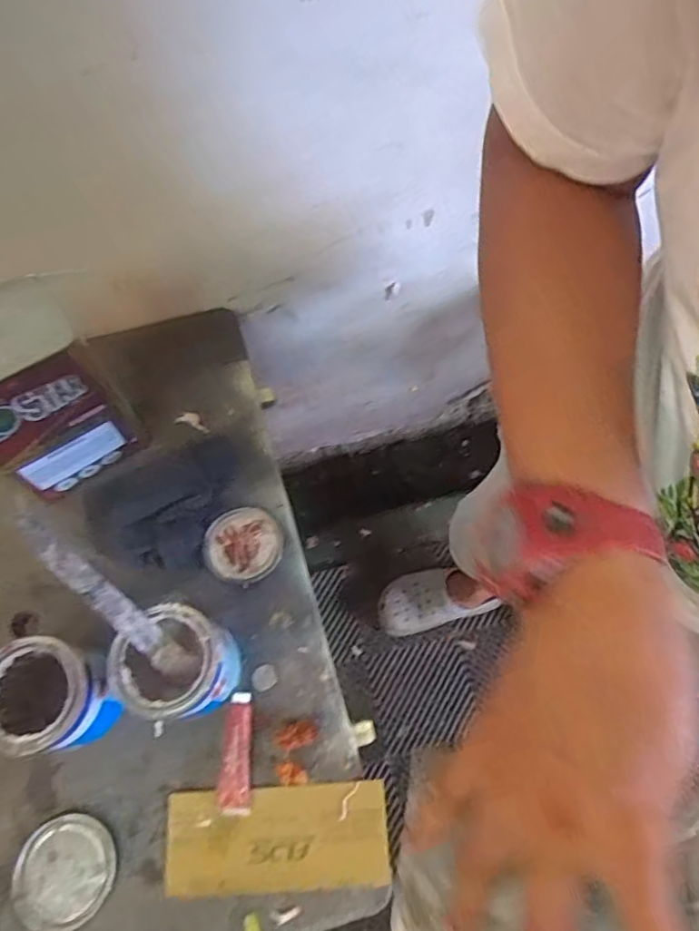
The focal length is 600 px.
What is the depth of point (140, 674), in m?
0.589
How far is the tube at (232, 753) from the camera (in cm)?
64.9
